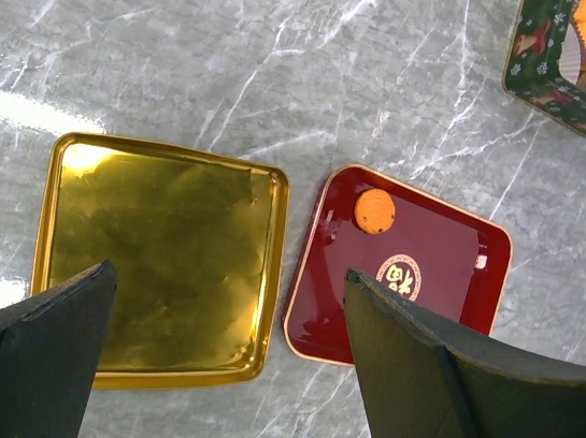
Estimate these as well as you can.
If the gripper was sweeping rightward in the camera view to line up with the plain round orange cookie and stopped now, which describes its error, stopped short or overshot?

Stopped short.

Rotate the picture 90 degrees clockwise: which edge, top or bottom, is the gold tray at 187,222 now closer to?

Top.

